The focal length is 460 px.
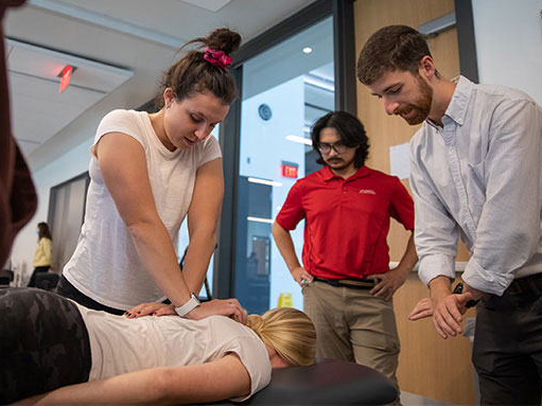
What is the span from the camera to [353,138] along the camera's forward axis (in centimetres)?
209

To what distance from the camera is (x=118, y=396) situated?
0.90 metres

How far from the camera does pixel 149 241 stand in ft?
4.06

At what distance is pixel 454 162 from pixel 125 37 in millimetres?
3334

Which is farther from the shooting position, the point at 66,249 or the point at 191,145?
the point at 66,249

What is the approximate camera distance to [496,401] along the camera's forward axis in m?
1.33

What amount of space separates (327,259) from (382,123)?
1.06 metres

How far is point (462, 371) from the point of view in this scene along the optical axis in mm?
2124

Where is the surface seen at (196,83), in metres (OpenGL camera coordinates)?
(-0.22, 0.35, -1.36)

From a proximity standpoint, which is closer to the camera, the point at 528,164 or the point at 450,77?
the point at 528,164

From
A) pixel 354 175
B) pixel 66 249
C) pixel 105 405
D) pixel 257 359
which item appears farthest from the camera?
pixel 66 249

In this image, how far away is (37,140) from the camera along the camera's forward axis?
696 centimetres

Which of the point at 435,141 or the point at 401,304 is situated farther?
the point at 401,304

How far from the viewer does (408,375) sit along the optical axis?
236 cm

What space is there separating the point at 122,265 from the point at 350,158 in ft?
3.87

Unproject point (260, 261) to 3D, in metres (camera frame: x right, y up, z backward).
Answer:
(-0.10, -0.52, -4.14)

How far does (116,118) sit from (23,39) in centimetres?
333

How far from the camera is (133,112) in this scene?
4.59 feet

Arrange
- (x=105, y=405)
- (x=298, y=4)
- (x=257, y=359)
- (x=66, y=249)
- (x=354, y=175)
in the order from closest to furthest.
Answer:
(x=105, y=405) → (x=257, y=359) → (x=354, y=175) → (x=298, y=4) → (x=66, y=249)

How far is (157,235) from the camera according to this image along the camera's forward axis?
1.25 m

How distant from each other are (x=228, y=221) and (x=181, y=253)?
2.80 feet

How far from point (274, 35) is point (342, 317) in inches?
98.3

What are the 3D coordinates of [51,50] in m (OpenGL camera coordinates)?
(-1.93, 1.35, -4.07)
